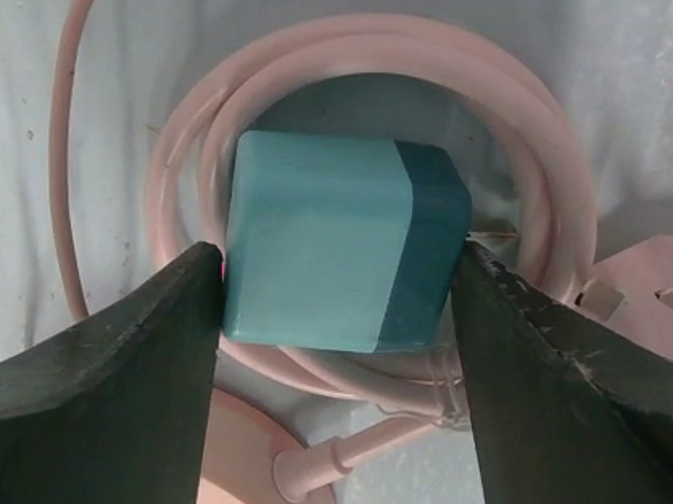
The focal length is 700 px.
Q: Tell me the width of the teal plug cube in the real world.
A: 1.8 inches
B: 0.9 inches
A: A
Q: Compute the depth of the teal plug cube in camera coordinates.
A: 48.8 inches
B: 5.0 inches
C: 22.9 inches
D: 10.7 inches
A: B
